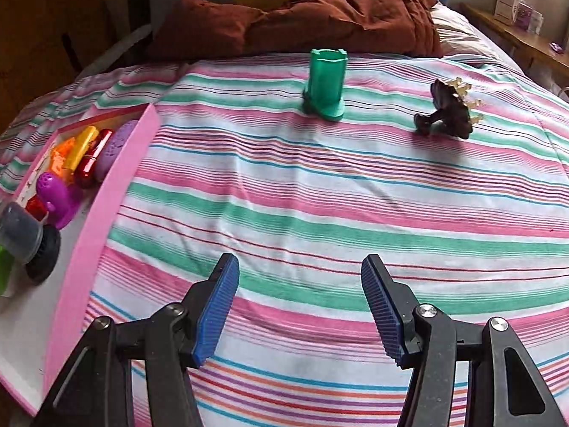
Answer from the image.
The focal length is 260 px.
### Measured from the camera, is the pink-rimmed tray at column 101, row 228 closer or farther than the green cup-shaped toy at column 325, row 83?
closer

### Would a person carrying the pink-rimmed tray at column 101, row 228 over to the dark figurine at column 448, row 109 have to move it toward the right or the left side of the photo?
right

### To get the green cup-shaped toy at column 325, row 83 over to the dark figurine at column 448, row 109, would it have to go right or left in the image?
right

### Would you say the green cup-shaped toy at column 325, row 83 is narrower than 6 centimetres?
yes

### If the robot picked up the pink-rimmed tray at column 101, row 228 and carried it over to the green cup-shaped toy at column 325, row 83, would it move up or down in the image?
up

